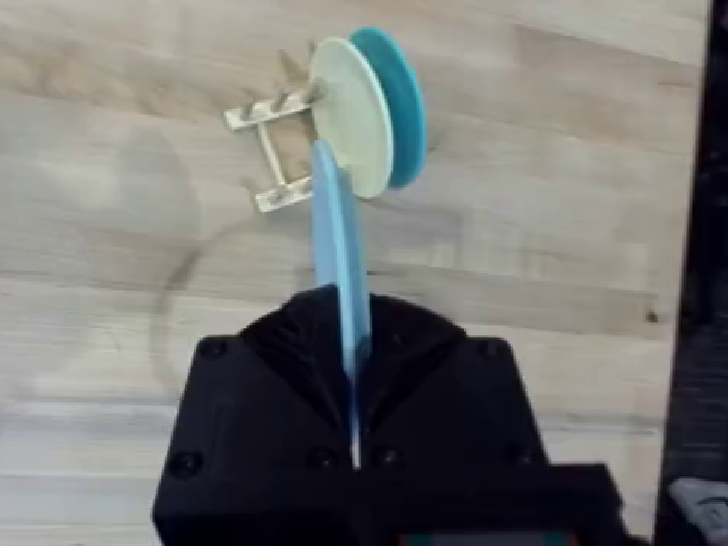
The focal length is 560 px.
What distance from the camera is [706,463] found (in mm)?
1750

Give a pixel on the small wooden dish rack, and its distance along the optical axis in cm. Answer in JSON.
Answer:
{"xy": [270, 152], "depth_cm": 43.9}

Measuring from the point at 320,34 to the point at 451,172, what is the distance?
161 millimetres

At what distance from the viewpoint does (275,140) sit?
1.474ft

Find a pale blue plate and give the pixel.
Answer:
[335, 228]

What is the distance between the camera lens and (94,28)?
1.346 feet

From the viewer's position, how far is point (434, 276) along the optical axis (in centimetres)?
49.1

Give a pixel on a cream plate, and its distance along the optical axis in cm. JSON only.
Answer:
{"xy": [355, 112], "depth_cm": 38.7}

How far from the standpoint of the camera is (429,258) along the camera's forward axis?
1.605 ft

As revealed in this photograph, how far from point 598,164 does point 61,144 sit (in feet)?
1.531

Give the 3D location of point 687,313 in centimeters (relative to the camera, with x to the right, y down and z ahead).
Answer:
(94.8, 11.8, 165.2)

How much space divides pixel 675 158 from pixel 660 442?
283mm

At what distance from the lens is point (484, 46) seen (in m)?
0.498

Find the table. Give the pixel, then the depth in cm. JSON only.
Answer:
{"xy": [38, 304], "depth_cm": 40.7}

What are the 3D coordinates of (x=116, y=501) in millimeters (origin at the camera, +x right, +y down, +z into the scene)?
(-192, 177, 427)

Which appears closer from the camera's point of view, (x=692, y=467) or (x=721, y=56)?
(x=721, y=56)

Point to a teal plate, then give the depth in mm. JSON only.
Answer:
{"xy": [398, 99], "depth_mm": 365}

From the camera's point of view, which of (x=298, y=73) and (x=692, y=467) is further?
(x=692, y=467)

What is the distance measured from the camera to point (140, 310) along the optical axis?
16.78 inches

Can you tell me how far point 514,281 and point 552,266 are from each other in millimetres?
42

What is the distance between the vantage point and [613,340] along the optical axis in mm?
543
